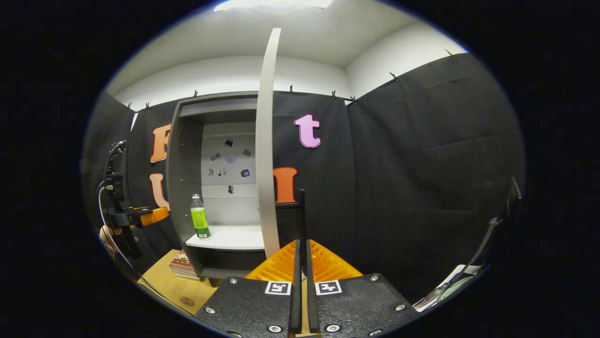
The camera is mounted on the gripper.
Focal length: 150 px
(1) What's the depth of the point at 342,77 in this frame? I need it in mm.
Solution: 1914 millimetres.
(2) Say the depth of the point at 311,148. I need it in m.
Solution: 1.202 metres.
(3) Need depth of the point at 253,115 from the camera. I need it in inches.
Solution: 24.6 inches.
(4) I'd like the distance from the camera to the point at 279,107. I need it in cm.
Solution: 114.9 centimetres.
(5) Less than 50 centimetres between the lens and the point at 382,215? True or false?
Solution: False.
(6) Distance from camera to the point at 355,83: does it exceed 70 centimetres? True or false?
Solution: True.
